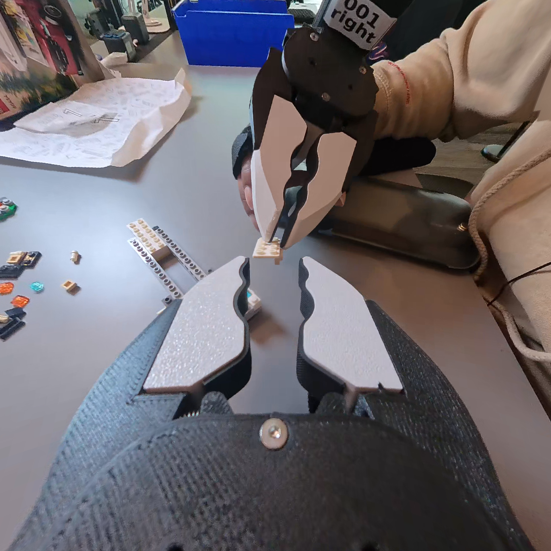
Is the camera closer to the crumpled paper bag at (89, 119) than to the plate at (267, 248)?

no

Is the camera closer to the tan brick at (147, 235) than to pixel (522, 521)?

no

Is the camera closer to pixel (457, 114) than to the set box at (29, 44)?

yes

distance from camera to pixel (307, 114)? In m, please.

Somewhere near 0.167 m.

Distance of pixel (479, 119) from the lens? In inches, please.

Somewhere near 10.6 in.

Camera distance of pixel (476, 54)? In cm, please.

Depth: 23.8 cm.

